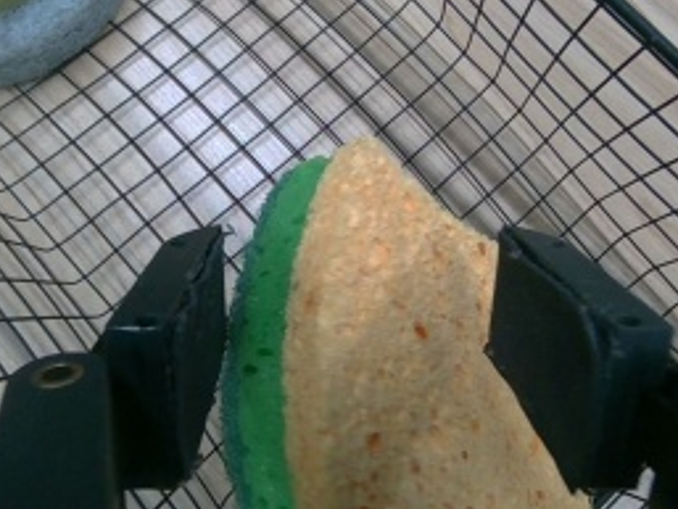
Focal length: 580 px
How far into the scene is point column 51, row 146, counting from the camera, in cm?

The camera is 18.3 cm from point column 51, row 146.

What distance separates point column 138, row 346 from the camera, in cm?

About 6.8 cm.

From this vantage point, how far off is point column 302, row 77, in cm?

Roughly 19.1 cm from the viewpoint.

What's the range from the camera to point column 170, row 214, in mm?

Somewhere near 181 mm.

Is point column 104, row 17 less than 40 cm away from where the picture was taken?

Yes.

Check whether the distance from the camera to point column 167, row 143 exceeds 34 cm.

No.

